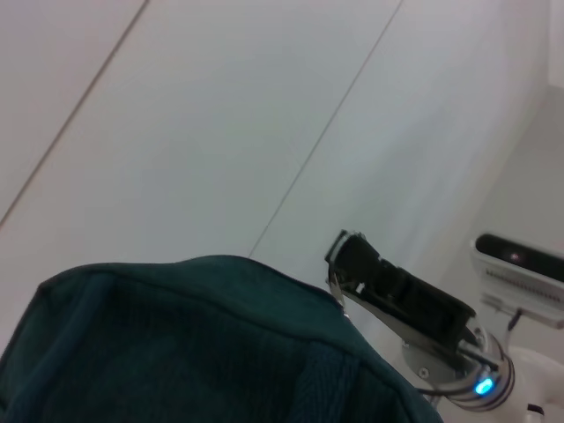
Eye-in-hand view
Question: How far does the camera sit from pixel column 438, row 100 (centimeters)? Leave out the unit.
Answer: 105.8

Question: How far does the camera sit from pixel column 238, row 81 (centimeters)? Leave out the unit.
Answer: 60.9

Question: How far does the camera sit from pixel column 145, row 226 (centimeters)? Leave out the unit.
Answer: 59.9

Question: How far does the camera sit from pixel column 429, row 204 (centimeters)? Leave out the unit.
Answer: 131.1

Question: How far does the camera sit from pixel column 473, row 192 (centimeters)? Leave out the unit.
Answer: 155.0

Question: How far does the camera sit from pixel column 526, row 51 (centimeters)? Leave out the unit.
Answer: 133.7

